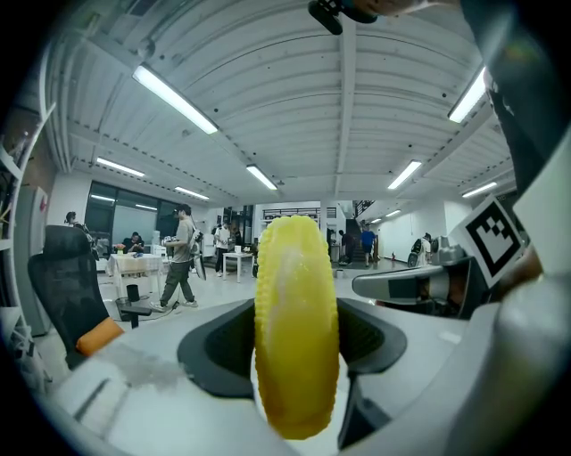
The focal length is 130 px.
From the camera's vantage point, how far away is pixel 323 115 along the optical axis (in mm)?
1461

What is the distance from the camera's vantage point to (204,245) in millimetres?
4616

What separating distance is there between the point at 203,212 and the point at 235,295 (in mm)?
3568

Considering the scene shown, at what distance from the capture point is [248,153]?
7.788 feet

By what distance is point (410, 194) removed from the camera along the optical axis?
10.254 feet

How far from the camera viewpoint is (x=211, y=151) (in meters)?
2.21

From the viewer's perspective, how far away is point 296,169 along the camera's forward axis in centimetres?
295.2

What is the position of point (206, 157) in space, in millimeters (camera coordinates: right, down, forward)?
(-1763, -1600, 2365)

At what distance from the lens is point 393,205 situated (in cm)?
407.3

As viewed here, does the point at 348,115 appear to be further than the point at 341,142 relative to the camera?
No

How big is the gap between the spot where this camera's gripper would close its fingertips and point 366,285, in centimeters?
8.5

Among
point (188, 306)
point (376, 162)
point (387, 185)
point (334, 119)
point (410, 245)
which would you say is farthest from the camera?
point (410, 245)

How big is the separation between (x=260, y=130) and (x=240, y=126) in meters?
0.31

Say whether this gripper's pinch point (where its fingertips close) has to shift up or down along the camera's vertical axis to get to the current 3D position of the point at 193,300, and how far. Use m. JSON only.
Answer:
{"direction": "down", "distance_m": 1.081}

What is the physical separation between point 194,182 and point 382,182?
5.13 m

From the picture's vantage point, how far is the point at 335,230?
14.895 feet

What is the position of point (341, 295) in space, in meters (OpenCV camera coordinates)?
(1.081, 1.328, 2.595)

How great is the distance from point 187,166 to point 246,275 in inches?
132.12

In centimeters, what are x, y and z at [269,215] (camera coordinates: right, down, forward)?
(-67.4, -58.8, 447.3)

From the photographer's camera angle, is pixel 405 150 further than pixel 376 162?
No

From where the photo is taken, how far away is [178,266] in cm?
161.2

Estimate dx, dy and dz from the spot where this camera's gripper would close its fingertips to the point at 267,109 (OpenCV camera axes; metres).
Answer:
(-0.308, -1.688, 1.285)

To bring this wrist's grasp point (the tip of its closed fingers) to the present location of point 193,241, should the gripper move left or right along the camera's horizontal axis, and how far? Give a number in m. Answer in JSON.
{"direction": "left", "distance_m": 1.442}

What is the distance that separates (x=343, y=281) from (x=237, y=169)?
4.01 meters

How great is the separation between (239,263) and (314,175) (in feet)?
9.40

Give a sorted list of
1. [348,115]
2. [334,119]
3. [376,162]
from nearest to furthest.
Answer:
[348,115]
[334,119]
[376,162]

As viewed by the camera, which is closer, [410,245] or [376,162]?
[376,162]
